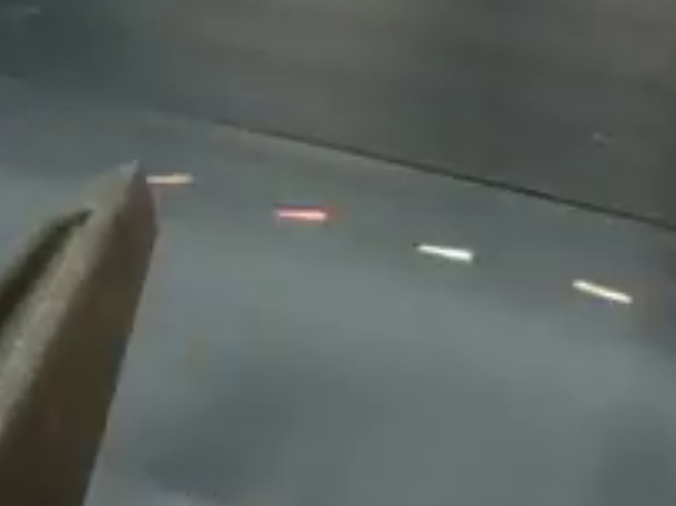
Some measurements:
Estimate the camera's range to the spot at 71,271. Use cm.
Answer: 10.4 centimeters
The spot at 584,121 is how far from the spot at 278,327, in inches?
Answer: 6.1 inches
